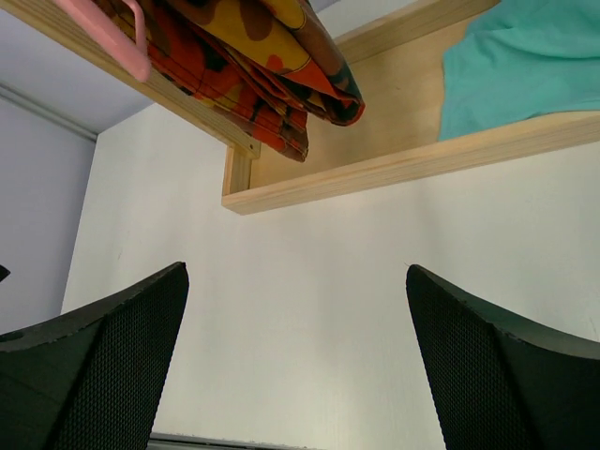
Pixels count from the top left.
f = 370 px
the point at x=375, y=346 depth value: 43.6 centimeters
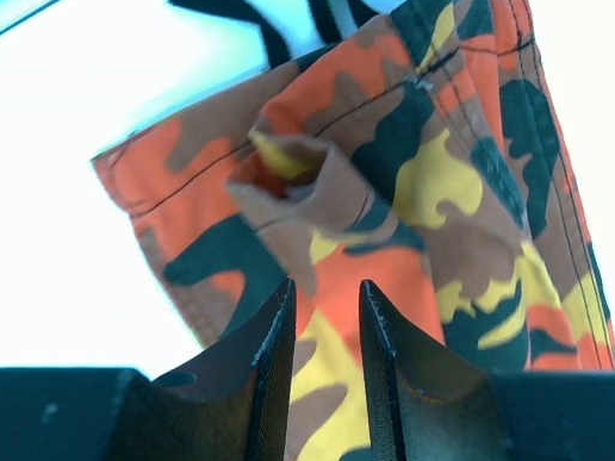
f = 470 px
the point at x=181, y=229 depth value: 19.7 centimeters
